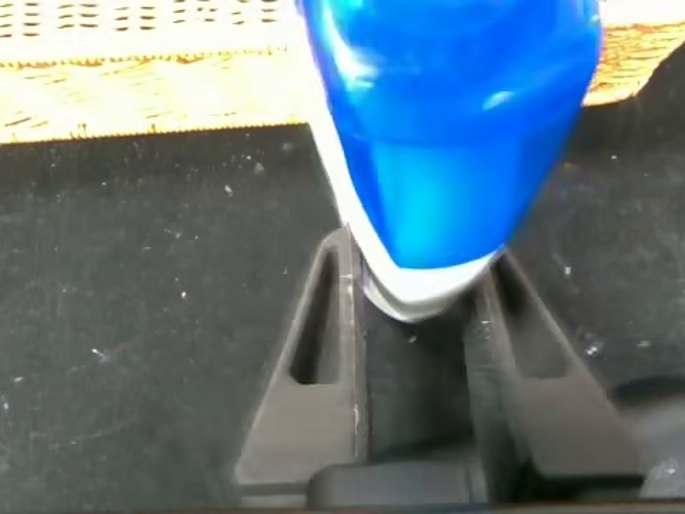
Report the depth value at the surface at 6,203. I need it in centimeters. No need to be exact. 22 cm
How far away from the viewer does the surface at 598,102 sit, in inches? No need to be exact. 8 in
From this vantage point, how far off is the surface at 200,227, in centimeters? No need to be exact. 21 cm
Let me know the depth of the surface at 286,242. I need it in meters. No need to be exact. 0.21 m
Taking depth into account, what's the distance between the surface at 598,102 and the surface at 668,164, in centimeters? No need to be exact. 4 cm
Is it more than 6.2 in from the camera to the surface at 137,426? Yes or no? Yes
